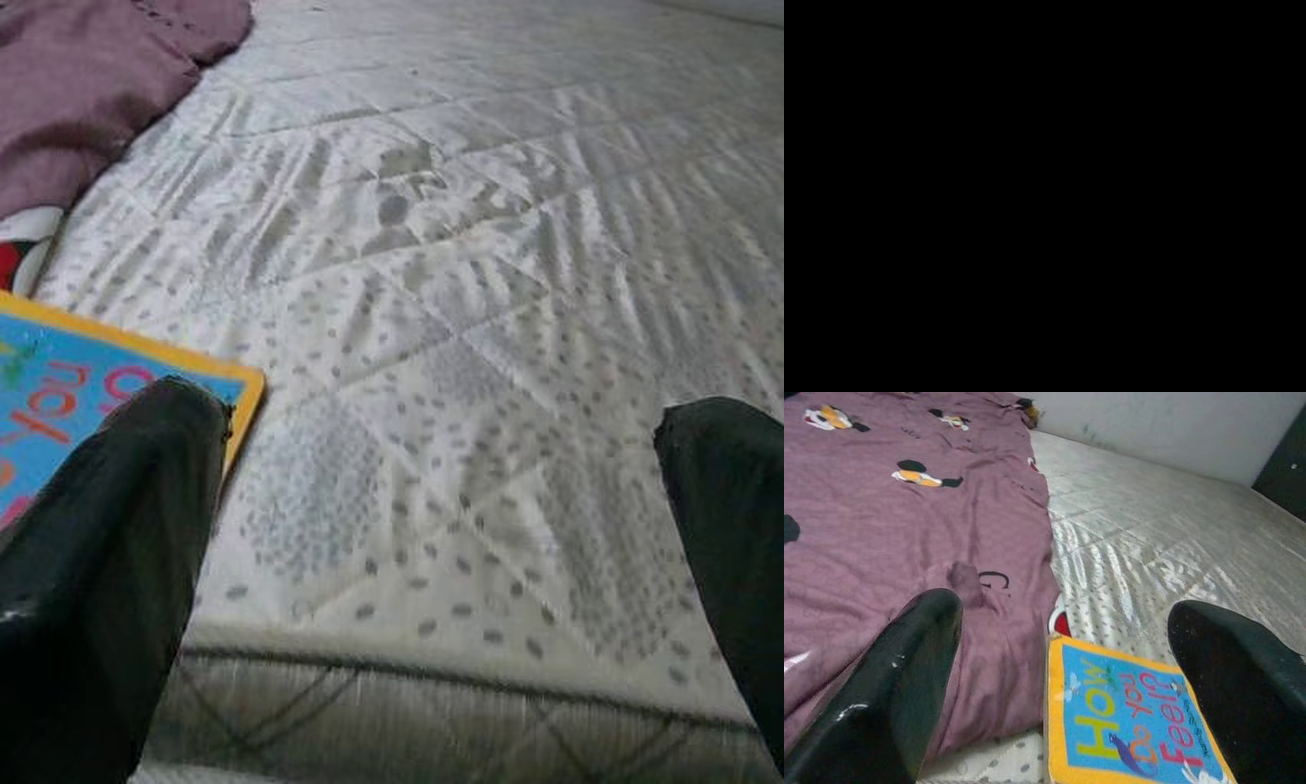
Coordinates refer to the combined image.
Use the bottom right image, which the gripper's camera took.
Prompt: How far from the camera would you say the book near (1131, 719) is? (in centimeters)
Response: 31.4

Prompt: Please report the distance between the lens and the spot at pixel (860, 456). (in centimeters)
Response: 61.5

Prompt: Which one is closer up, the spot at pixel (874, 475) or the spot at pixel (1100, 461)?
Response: spot at pixel (874, 475)

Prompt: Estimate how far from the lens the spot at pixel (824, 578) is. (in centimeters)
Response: 32.9

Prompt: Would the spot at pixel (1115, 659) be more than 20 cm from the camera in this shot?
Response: Yep.

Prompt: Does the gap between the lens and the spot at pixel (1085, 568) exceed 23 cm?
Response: Yep.

